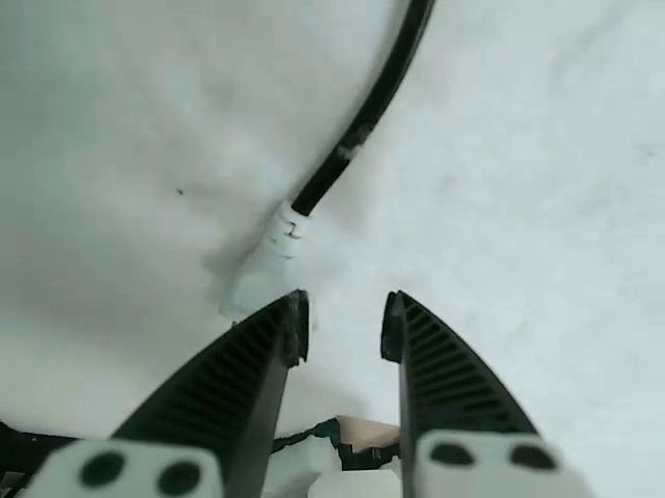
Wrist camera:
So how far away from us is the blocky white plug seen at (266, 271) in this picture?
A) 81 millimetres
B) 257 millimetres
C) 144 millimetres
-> C) 144 millimetres
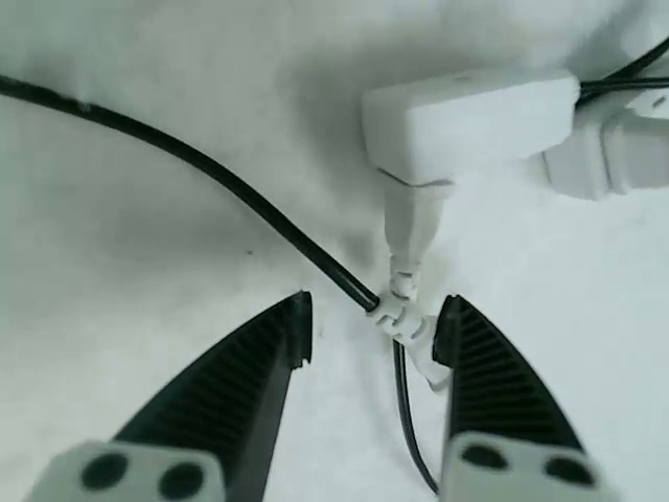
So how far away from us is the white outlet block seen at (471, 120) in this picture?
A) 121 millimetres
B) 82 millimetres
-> A) 121 millimetres
